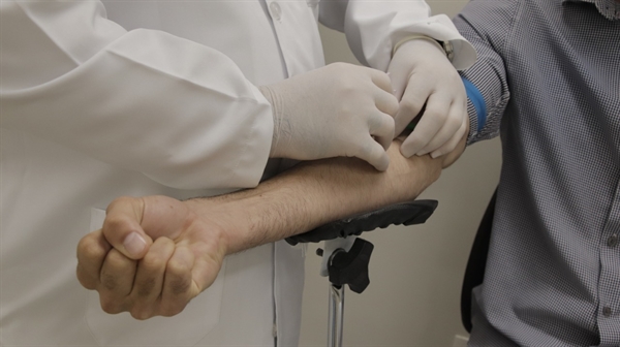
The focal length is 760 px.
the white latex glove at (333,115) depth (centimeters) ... 74.5
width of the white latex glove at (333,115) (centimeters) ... 9.1
